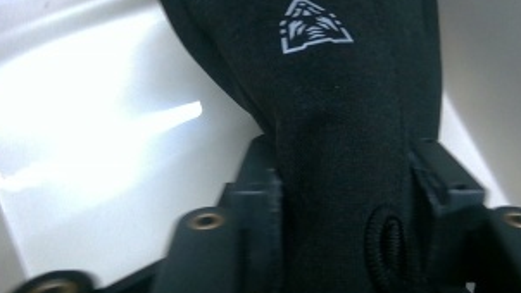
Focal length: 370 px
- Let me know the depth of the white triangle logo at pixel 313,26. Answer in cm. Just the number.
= 9.6
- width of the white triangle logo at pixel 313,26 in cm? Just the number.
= 1.5
